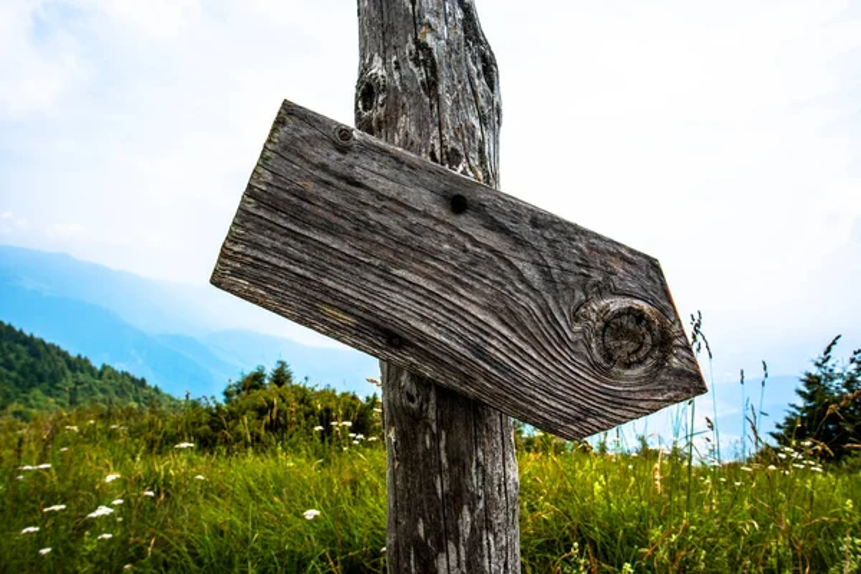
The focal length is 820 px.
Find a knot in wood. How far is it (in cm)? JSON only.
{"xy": [626, 335], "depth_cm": 74.1}
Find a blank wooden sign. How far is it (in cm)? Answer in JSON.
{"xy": [454, 279], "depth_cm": 71.0}
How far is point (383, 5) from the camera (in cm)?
89.3
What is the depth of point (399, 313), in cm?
70.8
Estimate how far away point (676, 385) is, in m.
0.753
